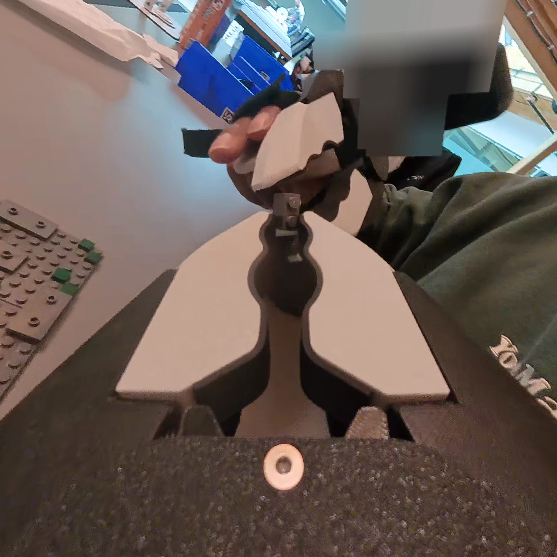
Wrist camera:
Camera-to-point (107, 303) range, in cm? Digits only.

22.4

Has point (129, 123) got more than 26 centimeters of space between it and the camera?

yes

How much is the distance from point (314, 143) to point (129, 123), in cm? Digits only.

31.2

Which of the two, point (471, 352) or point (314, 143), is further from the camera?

point (314, 143)

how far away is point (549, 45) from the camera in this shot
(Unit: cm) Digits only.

390.6

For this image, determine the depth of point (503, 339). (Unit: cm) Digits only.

25.1

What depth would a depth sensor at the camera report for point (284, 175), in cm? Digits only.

14.2

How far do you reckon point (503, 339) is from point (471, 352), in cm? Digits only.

22.1

